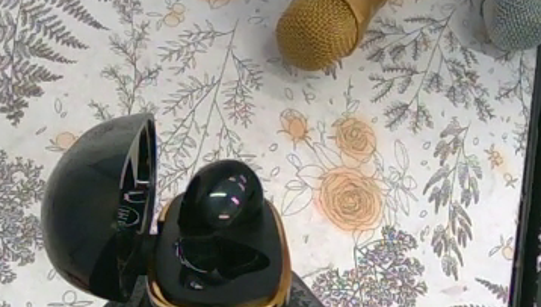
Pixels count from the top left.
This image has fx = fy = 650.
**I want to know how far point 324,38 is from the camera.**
Somewhere near 379 mm.

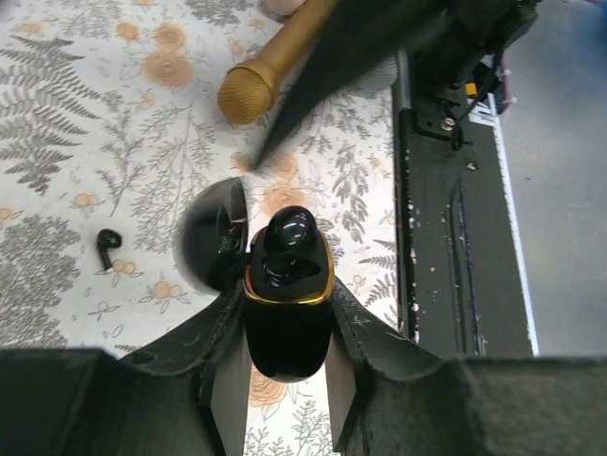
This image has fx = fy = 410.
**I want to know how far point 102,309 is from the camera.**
Somewhere near 285 mm.

